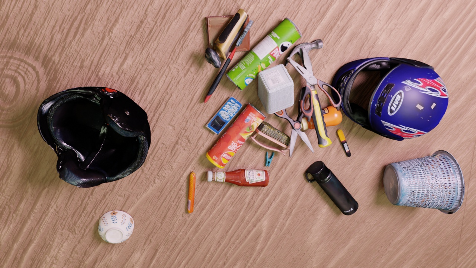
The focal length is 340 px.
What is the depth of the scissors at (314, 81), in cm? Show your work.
Opposite edges: (313, 41), (337, 108)
Actual size across the line of sight ≈ 21.0 cm
Apparent size = √((337 − 313)² + (108 − 41)²) = 71 px
Distance = focal length × actual size / apparent size = 340 × 21.0 / 71 = 100.6 cm
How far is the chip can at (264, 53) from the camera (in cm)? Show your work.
Opposite edges: (233, 83), (295, 24)
Actual size across the line of sight ≈ 24.4 cm
Apparent size = √((295 − 233)² + (83 − 24)²) = 86 px
Distance = focal length × actual size / apparent size = 340 × 24.4 / 86 = 96.5 cm
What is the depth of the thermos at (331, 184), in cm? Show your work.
Opposite edges: (309, 165), (355, 211)
Actual size across the line of sight ≈ 23.4 cm
Apparent size = √((355 − 309)² + (211 − 165)²) = 65 px
Distance = focal length × actual size / apparent size = 340 × 23.4 / 65 = 122.4 cm
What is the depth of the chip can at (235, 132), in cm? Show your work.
Opposite edges: (257, 109), (212, 163)
Actual size across the line of sight ≈ 21.9 cm
Apparent size = √((257 − 212)² + (163 − 109)²) = 70 px
Distance = focal length × actual size / apparent size = 340 × 21.9 / 70 = 106.4 cm
